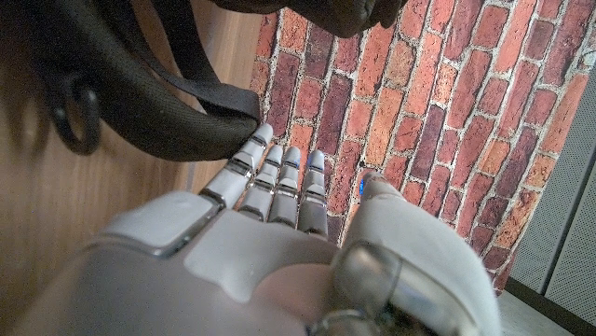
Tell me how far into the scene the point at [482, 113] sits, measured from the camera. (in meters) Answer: 0.558 meters
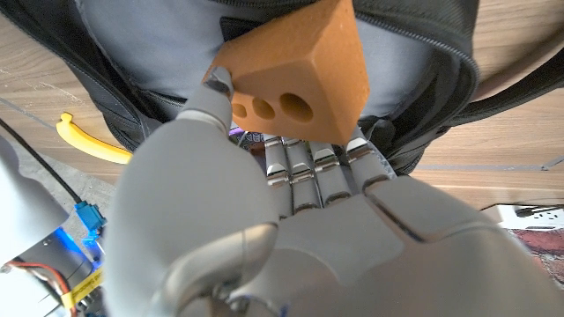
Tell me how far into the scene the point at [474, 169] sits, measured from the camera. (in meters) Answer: 0.400 meters
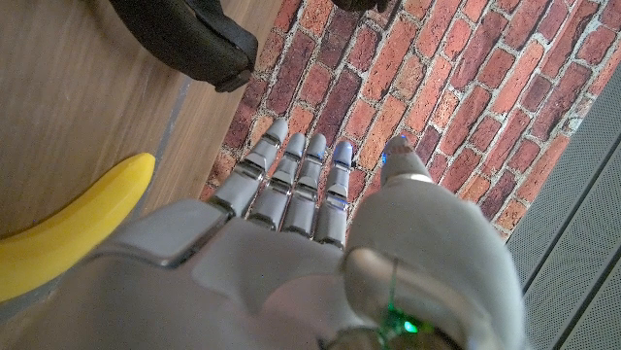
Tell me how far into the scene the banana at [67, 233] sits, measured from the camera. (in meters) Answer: 0.165 meters
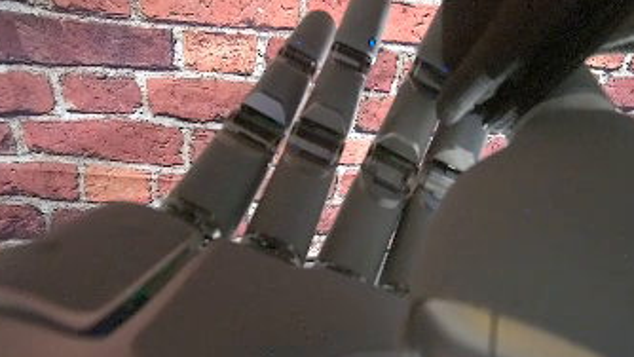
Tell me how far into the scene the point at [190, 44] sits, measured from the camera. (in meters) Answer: 0.549 meters
